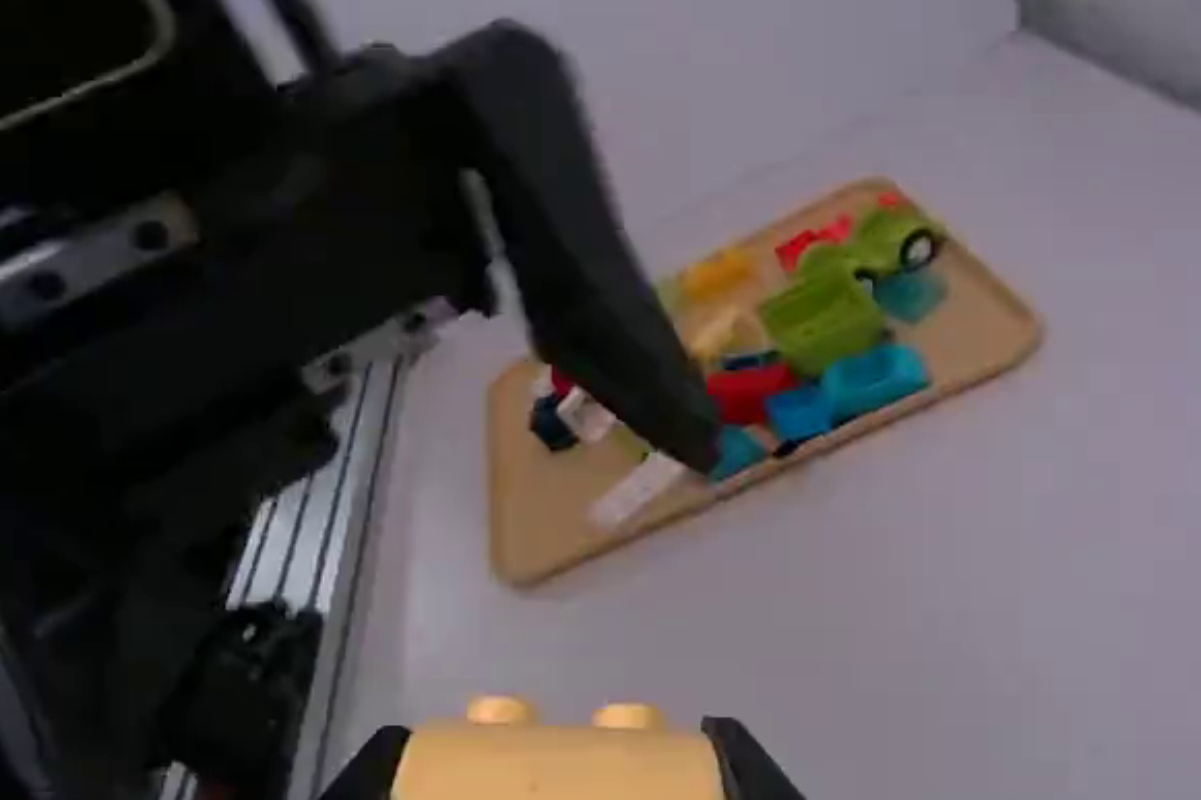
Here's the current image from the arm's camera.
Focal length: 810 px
### Not the length, the width: how wide is the bright green block at (821, 321)? Give it in cm.
6.6 cm

### What's the span of the blue block at (881, 377) along its longest direction? Give it in cm.
6.0 cm

### What distance separates the bright green block at (821, 321) from the camera? Give it in cm.
53.7 cm

